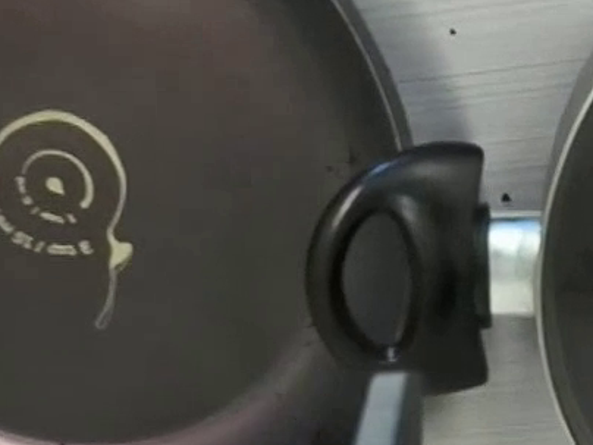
<question>1 m — is the point at x=118, y=269 closer than that to the camera?
[1] Yes
[2] No</question>
<answer>[1] Yes</answer>
<question>0.76 m — is the point at x=350, y=223 closer than that to the camera?
[1] Yes
[2] No</question>
<answer>[1] Yes</answer>
<question>0.8 m — is the point at x=328, y=406 closer than that to the camera?
[1] Yes
[2] No</question>
<answer>[1] Yes</answer>
<question>0.4 m — is the point at x=579, y=201 closer than that to the camera?
[1] No
[2] Yes</question>
<answer>[2] Yes</answer>
<question>0.7 m — is the point at x=476, y=265 closer than that to the camera?
[1] No
[2] Yes</question>
<answer>[2] Yes</answer>
<question>0.7 m — is the point at x=424, y=55 closer than that to the camera?
[1] No
[2] Yes</question>
<answer>[2] Yes</answer>
<question>Estimate how far from the lens the point at x=435, y=310 is.
[1] 0.328 m
[2] 0.706 m
[3] 0.481 m</question>
<answer>[1] 0.328 m</answer>
